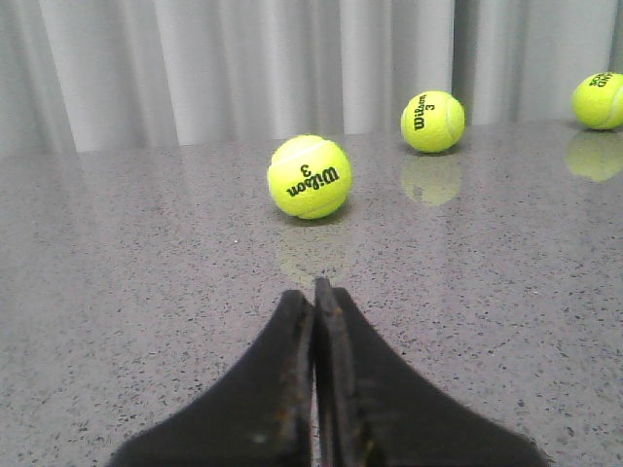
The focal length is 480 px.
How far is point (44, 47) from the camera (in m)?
0.60
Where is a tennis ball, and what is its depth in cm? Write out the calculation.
Position in the image: (308, 175)
Endpoints: (267, 177), (350, 177)
Span in pixels = 350 - 267 = 83 px
Actual span: about 6.5 cm
Distance from the camera = focal length * actual span / span in pixels = 480 * 6.5 / 83 = 37.6 cm
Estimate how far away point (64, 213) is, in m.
0.45
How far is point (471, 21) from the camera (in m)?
0.61
